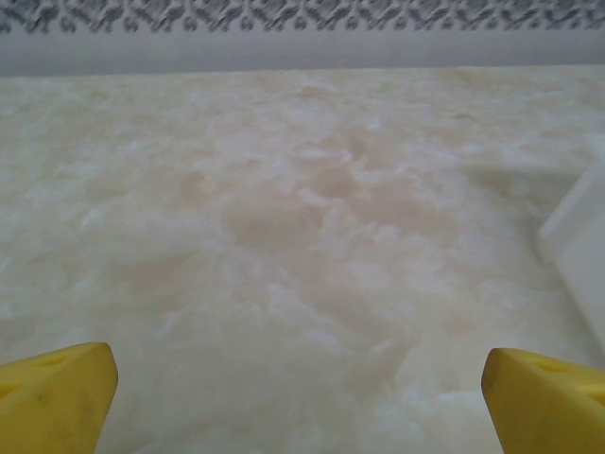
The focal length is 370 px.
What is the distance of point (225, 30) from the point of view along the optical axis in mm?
403

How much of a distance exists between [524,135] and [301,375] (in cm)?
32.3

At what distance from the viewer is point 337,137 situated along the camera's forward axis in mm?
338

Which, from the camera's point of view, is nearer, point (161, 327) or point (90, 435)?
point (90, 435)

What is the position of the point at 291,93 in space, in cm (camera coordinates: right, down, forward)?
(-0.5, -14.4, 39.0)

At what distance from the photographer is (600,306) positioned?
8.15 inches

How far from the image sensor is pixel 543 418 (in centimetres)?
7.3

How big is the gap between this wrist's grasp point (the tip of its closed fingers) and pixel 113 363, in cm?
4.8

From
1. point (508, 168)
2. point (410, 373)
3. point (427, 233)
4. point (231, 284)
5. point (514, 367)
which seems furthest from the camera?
point (508, 168)

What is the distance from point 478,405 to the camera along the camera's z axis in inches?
7.28

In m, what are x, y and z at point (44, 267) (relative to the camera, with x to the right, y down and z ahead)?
(-0.155, 0.023, 0.227)

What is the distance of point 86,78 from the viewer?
15.27 inches

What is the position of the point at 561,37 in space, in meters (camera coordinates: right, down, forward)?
(0.345, -0.251, 0.479)

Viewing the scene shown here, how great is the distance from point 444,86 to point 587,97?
166 millimetres

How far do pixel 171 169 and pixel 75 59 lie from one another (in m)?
0.218

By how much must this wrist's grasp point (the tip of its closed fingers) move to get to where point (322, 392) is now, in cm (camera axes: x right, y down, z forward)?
(1.2, 4.7, 9.1)

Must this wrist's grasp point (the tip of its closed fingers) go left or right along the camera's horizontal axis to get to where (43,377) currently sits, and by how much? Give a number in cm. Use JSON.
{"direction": "left", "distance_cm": 4.9}

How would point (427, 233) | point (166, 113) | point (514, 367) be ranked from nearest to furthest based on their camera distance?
point (514, 367) → point (427, 233) → point (166, 113)

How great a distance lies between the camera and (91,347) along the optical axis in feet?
0.280

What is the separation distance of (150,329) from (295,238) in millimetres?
106

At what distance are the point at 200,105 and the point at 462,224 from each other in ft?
0.862

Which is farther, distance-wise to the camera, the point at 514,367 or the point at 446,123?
the point at 446,123

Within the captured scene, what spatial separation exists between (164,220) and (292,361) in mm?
133

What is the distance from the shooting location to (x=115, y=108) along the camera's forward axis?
1.157 feet

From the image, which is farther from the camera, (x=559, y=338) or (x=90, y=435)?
(x=559, y=338)

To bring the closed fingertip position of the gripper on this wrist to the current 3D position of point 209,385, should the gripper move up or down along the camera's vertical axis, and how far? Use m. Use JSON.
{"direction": "down", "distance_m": 0.043}

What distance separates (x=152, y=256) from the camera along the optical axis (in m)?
0.237
